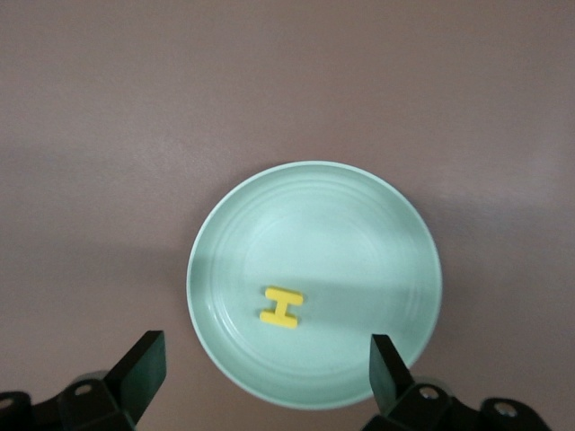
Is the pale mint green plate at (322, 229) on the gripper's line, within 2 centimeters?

No.

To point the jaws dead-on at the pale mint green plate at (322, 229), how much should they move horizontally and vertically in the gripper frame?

Right: 3.6 centimeters / up: 4.3 centimeters.

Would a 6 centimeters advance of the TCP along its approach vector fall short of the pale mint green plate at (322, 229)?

Yes.

